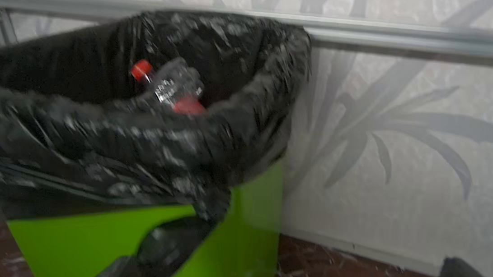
From fingertips to the red cap at x=140, y=69, what's the distance? (Unit: centimetres) Tell me briefly.
The Euclidean distance from the gripper fingertips to the red cap at x=140, y=69 is 43.5 cm.
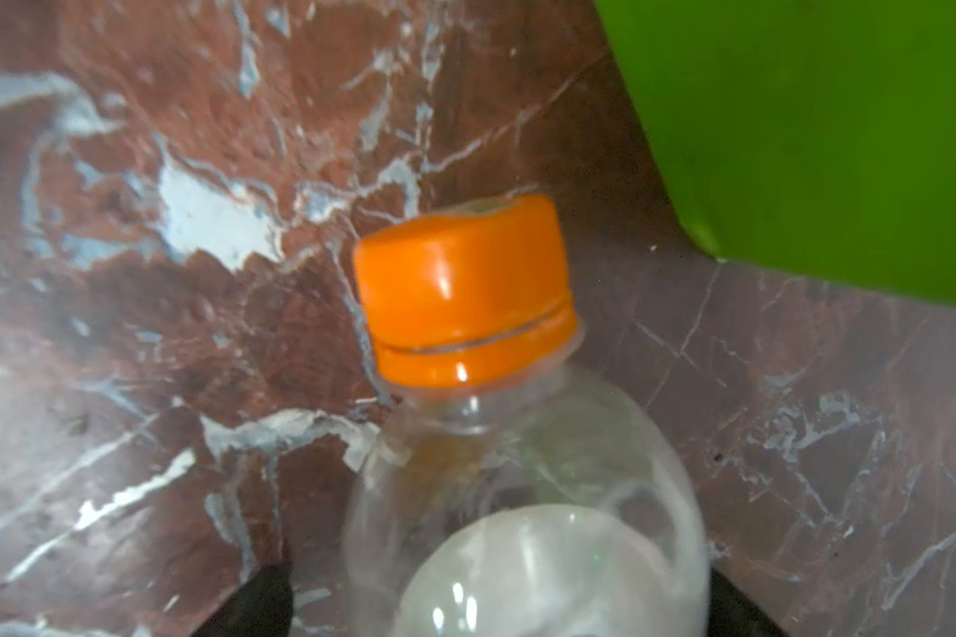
From fingertips to the orange cap at x=460, y=277, what's the distance? (Unit: centimetres) Tell me briefly.
The Euclidean distance from the gripper fingertips to the orange cap at x=460, y=277 is 6.9 cm.
